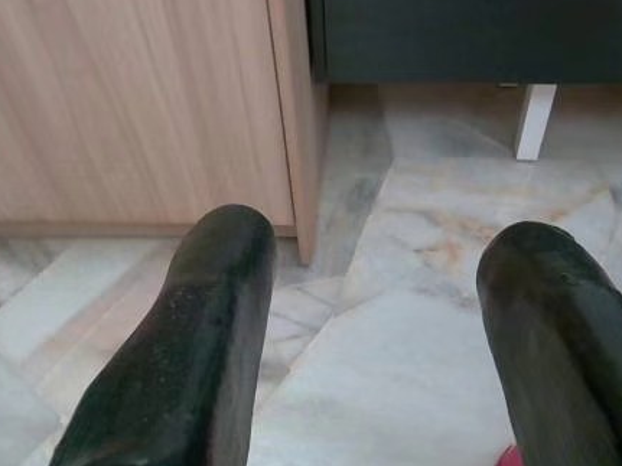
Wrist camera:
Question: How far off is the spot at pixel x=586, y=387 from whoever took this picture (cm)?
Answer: 6.5

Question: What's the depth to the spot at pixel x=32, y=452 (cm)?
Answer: 73.2

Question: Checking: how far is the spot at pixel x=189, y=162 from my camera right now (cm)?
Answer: 76.9

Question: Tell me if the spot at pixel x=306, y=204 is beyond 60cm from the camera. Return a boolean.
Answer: True

